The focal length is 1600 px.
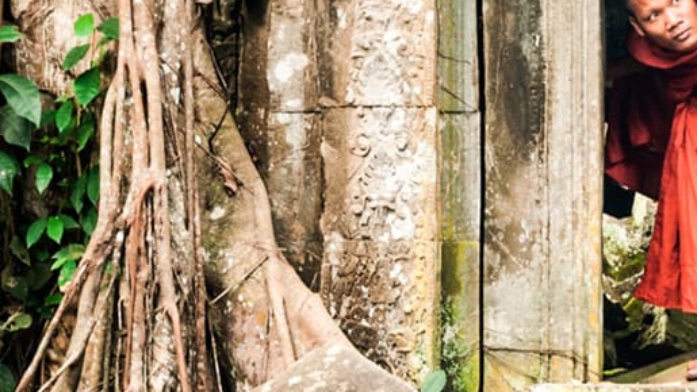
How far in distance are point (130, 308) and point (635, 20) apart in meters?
2.50

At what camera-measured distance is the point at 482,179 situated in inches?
203

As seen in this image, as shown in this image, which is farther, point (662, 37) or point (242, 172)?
point (662, 37)

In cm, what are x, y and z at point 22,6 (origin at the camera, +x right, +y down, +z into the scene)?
(-96, -56, 471)

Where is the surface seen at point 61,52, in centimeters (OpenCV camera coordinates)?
(-83, -42, 465)

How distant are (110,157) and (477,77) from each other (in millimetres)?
1336

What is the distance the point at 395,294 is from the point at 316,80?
29.3 inches

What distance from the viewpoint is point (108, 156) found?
4385mm

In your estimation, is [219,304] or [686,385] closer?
[686,385]

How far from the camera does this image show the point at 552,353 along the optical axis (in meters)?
5.14

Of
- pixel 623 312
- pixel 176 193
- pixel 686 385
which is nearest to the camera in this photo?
pixel 686 385

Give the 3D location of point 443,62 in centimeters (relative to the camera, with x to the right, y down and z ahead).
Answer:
(30, -43, 512)

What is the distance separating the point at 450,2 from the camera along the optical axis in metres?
5.14

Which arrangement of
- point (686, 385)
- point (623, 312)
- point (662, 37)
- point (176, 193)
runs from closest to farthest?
point (686, 385)
point (176, 193)
point (662, 37)
point (623, 312)

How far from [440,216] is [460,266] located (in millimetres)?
180

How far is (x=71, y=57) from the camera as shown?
4.52 metres

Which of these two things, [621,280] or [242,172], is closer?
[242,172]

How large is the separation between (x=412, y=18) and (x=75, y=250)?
3.97 ft

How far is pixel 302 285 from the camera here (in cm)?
476

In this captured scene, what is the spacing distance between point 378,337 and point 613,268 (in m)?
3.27

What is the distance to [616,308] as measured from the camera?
7607mm

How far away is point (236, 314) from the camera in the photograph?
4.70m

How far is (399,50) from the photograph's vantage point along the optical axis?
481 centimetres
